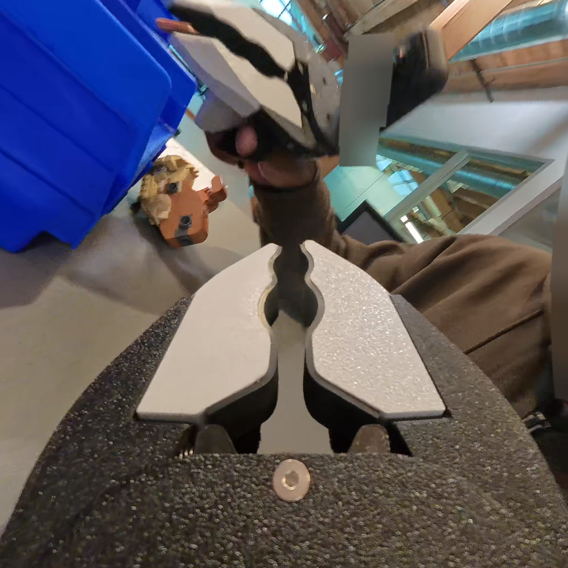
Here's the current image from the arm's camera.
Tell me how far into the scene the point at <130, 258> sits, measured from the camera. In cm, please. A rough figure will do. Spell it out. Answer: twenty-five centimetres
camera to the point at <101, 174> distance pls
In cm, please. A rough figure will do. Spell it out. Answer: fifteen centimetres
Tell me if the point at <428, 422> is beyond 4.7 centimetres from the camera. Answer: yes
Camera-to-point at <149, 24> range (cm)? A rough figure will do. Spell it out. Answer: thirty-three centimetres
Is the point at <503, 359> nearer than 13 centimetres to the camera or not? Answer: no
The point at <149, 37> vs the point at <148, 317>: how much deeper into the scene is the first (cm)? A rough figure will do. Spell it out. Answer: five centimetres
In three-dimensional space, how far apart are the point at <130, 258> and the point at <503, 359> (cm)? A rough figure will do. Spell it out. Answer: thirty-three centimetres
